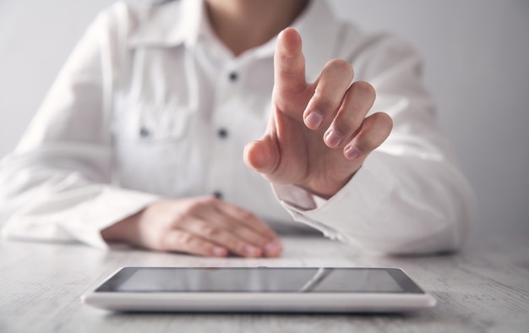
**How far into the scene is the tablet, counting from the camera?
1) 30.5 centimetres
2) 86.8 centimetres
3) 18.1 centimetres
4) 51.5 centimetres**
4) 51.5 centimetres

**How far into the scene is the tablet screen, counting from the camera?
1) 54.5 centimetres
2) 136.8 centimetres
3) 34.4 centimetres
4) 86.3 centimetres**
1) 54.5 centimetres

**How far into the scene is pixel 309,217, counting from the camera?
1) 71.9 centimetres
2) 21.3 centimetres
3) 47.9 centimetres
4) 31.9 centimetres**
1) 71.9 centimetres

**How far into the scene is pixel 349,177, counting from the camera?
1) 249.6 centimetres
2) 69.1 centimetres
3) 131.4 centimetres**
2) 69.1 centimetres

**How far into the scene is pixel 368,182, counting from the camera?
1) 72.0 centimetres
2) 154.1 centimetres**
1) 72.0 centimetres

